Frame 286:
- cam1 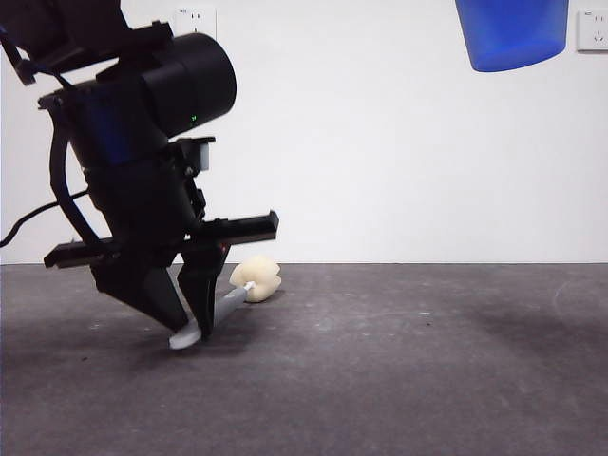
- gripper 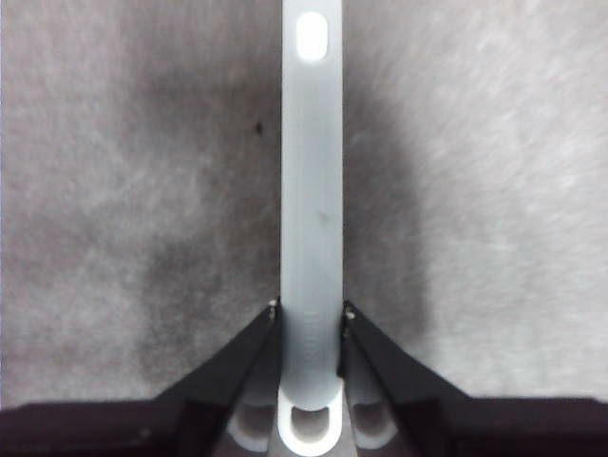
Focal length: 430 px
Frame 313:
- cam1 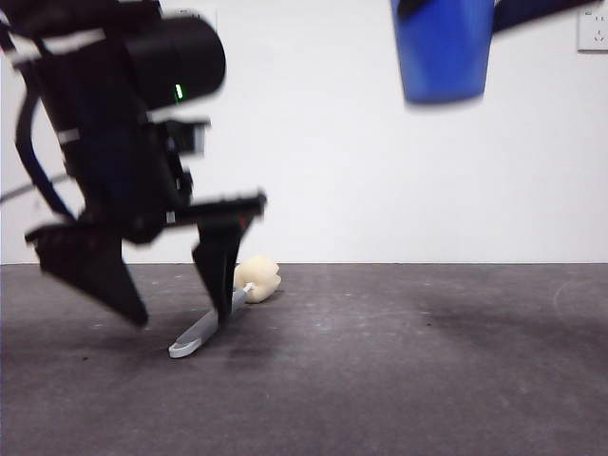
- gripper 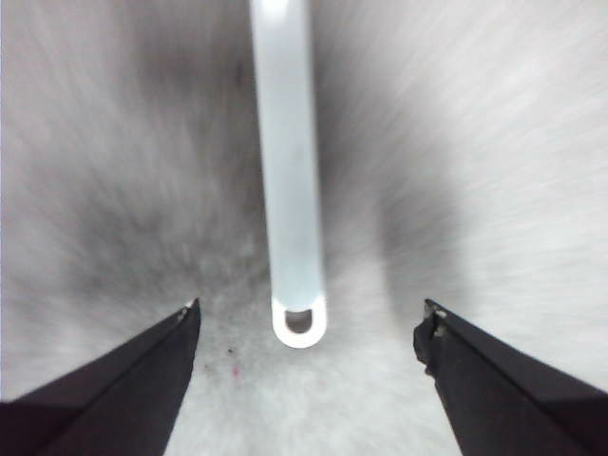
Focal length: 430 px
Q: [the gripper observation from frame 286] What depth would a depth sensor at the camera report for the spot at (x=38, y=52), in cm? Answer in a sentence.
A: In camera coordinates, the spot at (x=38, y=52) has a depth of 14.4 cm.
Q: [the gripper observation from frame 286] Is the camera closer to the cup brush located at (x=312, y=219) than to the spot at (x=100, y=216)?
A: yes
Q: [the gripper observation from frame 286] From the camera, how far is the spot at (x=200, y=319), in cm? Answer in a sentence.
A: Looking through the camera, the spot at (x=200, y=319) is about 13.8 cm away.
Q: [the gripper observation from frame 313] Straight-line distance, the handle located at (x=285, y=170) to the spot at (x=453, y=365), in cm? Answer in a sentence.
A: The handle located at (x=285, y=170) and the spot at (x=453, y=365) are 9.1 cm apart.
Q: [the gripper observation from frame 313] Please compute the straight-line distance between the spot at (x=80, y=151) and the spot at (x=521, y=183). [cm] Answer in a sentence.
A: The Euclidean distance from the spot at (x=80, y=151) to the spot at (x=521, y=183) measures 17.2 cm.
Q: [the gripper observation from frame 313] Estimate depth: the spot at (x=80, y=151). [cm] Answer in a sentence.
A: The distance between the lens and the spot at (x=80, y=151) is 15.6 cm.
